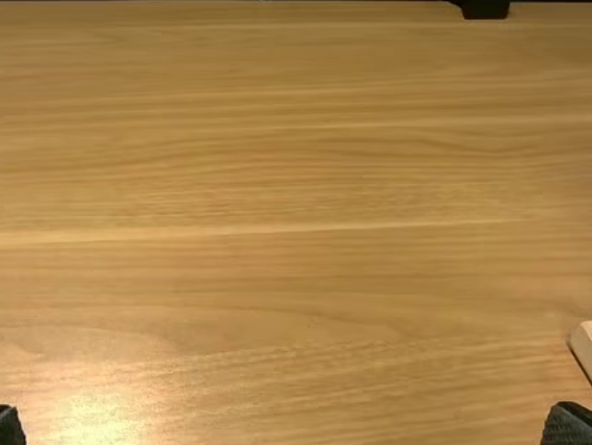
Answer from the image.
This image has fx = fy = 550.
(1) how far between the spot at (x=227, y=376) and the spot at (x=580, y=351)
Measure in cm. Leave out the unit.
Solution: 16.2
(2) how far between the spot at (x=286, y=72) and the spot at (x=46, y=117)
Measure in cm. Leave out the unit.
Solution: 19.0
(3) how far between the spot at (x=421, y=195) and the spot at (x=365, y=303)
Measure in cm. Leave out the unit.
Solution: 10.0
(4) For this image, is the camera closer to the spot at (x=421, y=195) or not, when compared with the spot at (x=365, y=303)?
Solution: No
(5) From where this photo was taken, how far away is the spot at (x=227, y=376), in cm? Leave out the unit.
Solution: 23.8
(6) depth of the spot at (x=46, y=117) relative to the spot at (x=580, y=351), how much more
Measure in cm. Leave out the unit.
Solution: 13.5
